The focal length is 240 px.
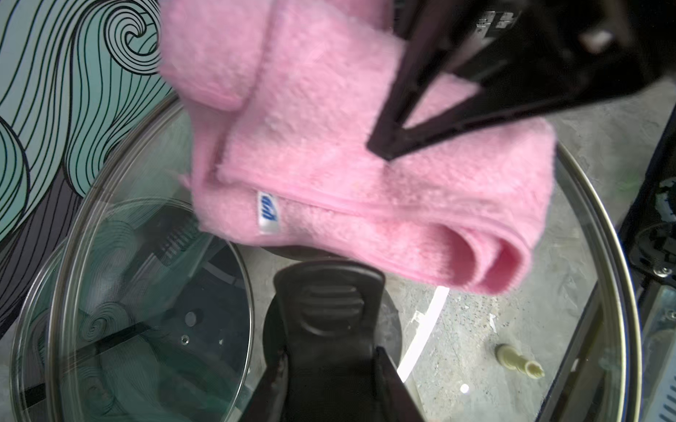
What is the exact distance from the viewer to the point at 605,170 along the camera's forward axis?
1.162 feet

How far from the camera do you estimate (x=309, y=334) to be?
3.28 inches

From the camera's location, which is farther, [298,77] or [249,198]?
[249,198]

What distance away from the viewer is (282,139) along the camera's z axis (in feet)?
0.314

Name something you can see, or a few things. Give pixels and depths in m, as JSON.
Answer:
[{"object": "pink cloth", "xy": [364, 182], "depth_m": 0.107}]

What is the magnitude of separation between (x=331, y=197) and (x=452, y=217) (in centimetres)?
5.0

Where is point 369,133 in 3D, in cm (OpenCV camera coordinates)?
(1.2, -2.8, 9.7)

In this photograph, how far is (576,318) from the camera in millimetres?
316

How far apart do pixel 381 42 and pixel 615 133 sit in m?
0.476

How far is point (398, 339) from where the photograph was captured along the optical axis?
9.6 cm

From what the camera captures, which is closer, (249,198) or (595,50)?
(595,50)

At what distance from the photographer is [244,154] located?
0.097 m

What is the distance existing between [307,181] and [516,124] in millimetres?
84

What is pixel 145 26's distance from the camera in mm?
399

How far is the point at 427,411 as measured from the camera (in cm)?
30.9

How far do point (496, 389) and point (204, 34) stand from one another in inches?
16.70

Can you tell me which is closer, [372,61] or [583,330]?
[372,61]

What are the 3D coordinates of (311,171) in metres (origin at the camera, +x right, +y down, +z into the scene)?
(-0.011, -0.015, 0.104)
